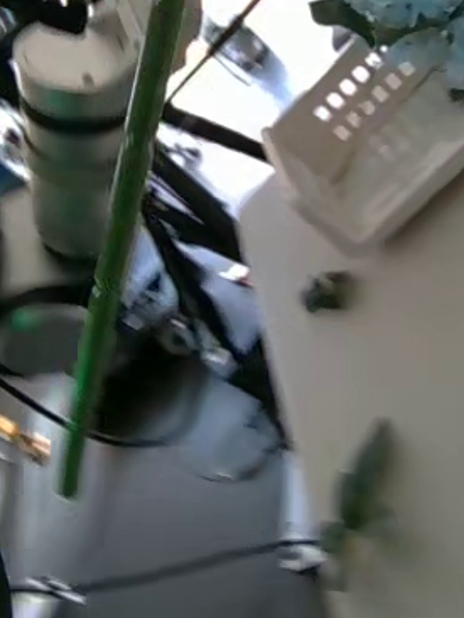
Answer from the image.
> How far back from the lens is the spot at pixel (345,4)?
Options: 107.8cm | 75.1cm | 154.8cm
75.1cm
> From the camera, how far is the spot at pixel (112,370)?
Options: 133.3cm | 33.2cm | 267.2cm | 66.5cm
267.2cm
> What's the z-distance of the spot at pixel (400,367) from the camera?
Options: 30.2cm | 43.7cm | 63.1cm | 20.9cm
63.1cm
